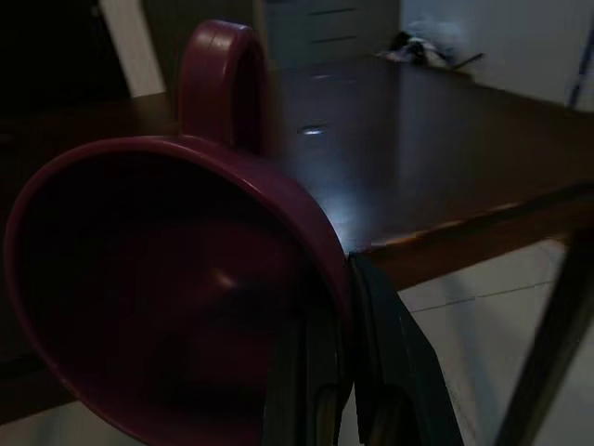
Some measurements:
The segment joining the surface at (207,308) and the surface at (349,229) has a length of 13 centimeters.
From where the picture was taken, the surface at (217,430) is about 11 centimeters away.
The camera sees the surface at (207,308) at a depth of 14 centimeters.
In this image, the depth of the surface at (231,352) is roughly 14 centimeters.
From the look of it, the surface at (349,229) is 25 centimeters from the camera.
The nearer to the camera, of the surface at (294,350) and the surface at (473,206), is the surface at (294,350).
